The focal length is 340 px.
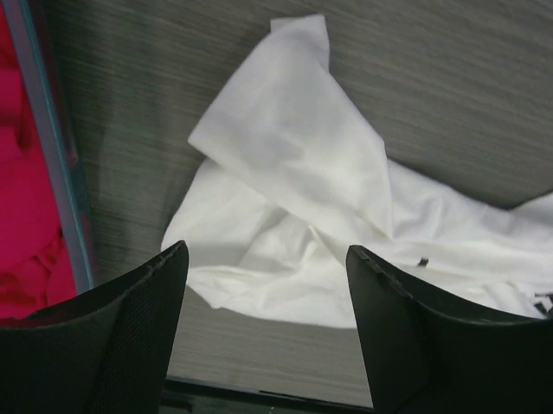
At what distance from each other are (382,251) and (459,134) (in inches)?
4.25

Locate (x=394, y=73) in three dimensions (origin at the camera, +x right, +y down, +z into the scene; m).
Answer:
(0.083, -0.093, 0.237)

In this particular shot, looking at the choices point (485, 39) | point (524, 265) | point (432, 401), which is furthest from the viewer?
point (524, 265)

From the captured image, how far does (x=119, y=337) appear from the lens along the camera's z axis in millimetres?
82

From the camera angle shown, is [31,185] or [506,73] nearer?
[31,185]

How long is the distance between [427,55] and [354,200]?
11.2 cm

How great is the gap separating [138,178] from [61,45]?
9.7 cm

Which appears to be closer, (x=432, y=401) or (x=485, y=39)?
(x=432, y=401)

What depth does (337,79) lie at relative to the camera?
0.776ft

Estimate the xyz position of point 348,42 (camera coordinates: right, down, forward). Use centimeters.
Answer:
(4.8, -11.1, 22.8)

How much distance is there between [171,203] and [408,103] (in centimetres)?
19.3

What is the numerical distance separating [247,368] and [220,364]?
2.7 cm

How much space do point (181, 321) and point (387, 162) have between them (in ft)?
0.743

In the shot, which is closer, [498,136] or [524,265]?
[498,136]

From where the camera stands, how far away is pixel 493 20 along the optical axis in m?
0.228

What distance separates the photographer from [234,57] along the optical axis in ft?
0.744

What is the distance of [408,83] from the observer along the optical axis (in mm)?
241

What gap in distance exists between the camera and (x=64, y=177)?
0.565 feet

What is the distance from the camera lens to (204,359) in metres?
0.332

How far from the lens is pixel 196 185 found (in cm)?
24.8

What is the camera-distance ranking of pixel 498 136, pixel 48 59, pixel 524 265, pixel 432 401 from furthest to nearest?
pixel 524 265
pixel 498 136
pixel 48 59
pixel 432 401

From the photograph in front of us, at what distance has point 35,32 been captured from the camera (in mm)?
149

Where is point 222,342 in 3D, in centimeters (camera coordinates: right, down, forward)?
(-5.2, 13.0, 32.4)
